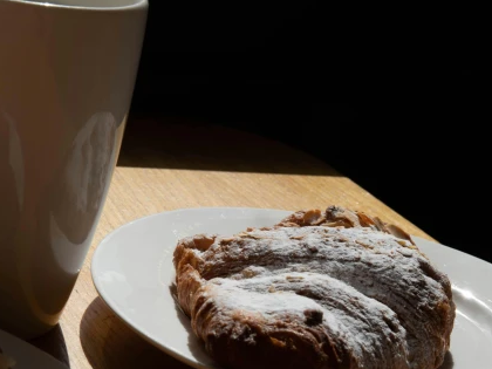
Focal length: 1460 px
[request] Give an estimate of the distance between the point at (72, 57) and the pastry at (316, 300). Report lengths in cm. No need to be exact. Tell me briefly.
[reply] Best guess: 14 centimetres.
[request] What depth does the camera see the pastry at (316, 300) at? Report lengths in cm. No need to be exact. Answer in a sentence.
[reply] It's 60 centimetres away.
[request] Depth of the point at (307, 268) from the viewer? Report lengths in cm. No need to be exact. Tell me briefly.
[reply] 62 centimetres, roughly.
[request] Quick one: depth of the point at (72, 57)? Report lengths in cm. No need to be exact. Answer in a sentence.
[reply] That's 55 centimetres.
